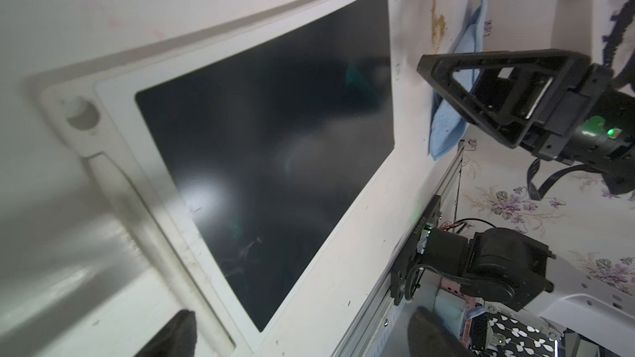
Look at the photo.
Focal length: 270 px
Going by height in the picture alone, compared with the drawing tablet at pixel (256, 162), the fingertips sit lower.
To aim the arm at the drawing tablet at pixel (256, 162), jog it 2.5 cm to the left and 2.5 cm up.
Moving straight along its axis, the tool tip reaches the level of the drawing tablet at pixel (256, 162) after 6.6 cm.
